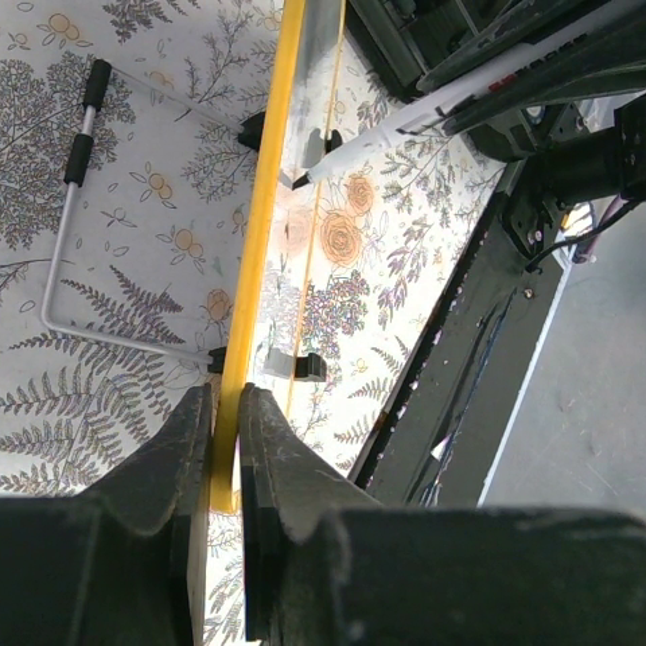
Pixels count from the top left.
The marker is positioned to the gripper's right.
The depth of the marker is 184 mm.
